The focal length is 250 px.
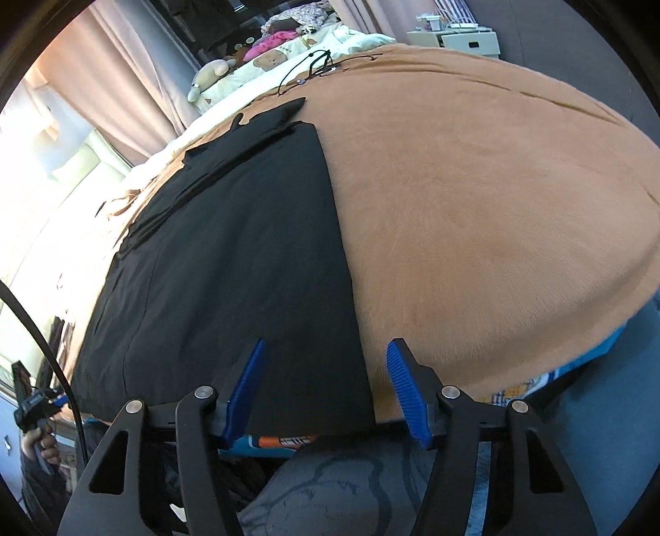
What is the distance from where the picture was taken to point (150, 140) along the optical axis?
1317mm

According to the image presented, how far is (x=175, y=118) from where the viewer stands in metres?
1.244

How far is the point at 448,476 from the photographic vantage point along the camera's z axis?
42 mm

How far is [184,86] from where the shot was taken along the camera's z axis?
3.824 feet

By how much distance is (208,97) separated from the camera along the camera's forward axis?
1283 mm

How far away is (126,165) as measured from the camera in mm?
1355

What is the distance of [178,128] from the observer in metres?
1.302

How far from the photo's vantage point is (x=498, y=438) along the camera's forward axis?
0.191ft

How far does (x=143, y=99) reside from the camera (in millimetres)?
1063
